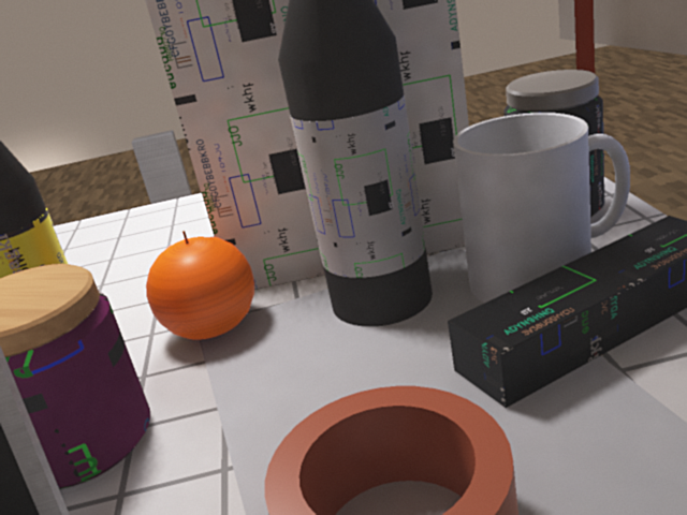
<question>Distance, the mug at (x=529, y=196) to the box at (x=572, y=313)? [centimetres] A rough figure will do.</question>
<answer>8 centimetres</answer>
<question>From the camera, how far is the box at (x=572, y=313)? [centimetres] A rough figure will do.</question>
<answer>39 centimetres</answer>
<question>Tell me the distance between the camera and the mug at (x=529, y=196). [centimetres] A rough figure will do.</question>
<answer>43 centimetres</answer>
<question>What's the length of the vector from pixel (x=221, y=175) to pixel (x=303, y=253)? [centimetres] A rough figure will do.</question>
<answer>9 centimetres</answer>
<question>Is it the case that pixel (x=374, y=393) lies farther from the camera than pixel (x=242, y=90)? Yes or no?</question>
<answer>No</answer>
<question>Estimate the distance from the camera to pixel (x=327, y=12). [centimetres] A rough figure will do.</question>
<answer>40 centimetres</answer>
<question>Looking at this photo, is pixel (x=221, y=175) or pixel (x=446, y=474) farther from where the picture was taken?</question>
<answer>Pixel (x=221, y=175)</answer>
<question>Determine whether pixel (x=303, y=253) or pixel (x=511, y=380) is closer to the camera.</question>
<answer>Pixel (x=511, y=380)</answer>
